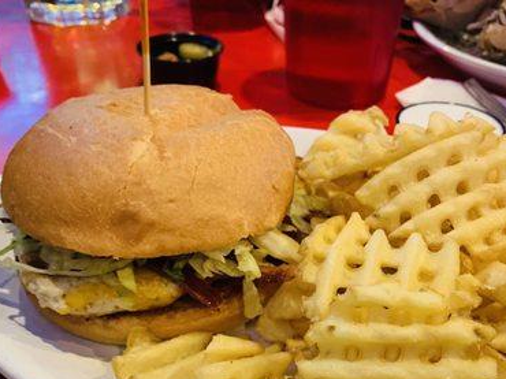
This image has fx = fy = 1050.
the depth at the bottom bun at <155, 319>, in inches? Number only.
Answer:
15.7
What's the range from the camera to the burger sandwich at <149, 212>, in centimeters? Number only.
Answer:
38.6
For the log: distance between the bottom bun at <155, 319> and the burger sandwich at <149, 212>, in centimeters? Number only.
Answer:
4.2
